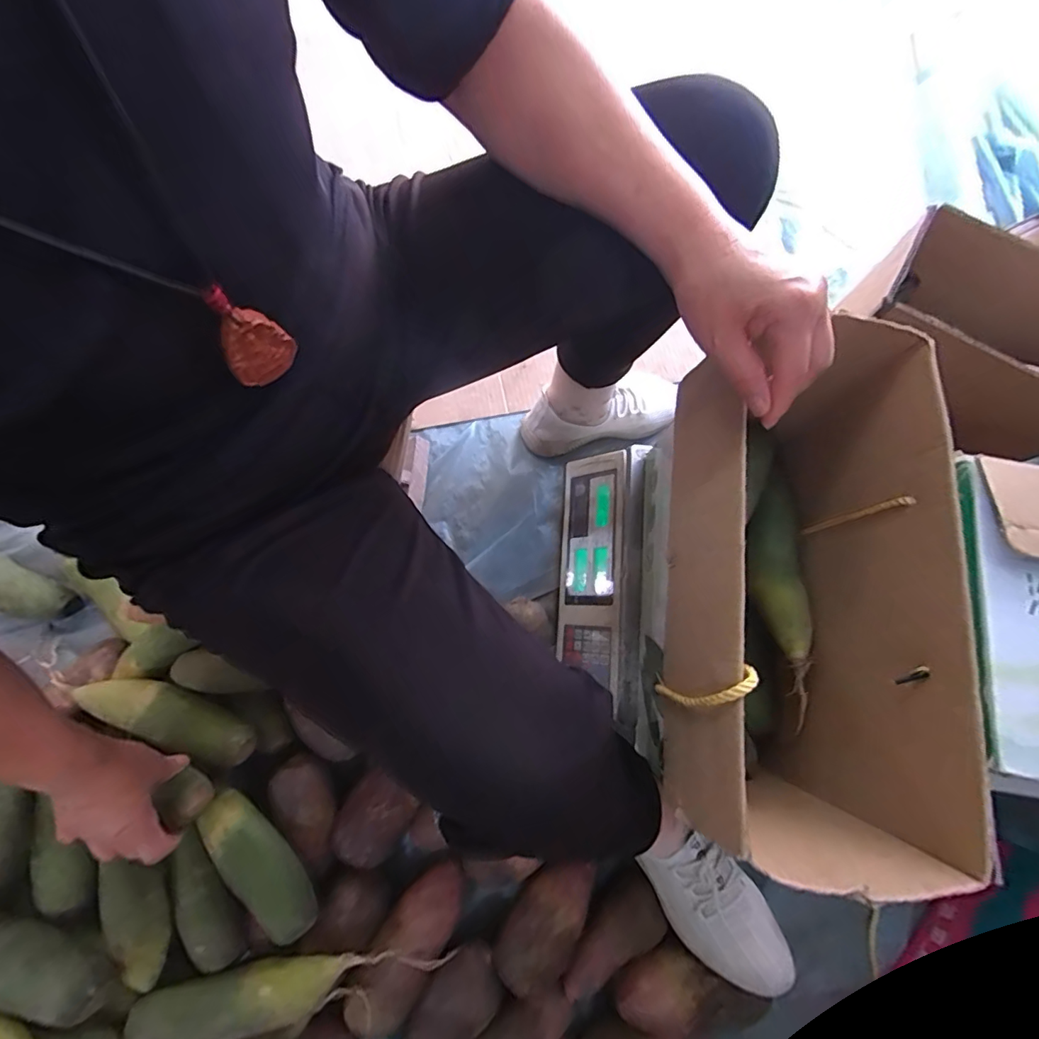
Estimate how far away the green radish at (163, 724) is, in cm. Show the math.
Endpoints: (87, 684), (250, 755)
Physical size ≈ 19.2 cm
Size in the image = √((250 − 87)² + (755 − 684)²) = 178 px
Focal length ≈ 490 px
Depth = focal length × physical size / size in the image = 490 × 19.2 / 178 = 52.9 cm
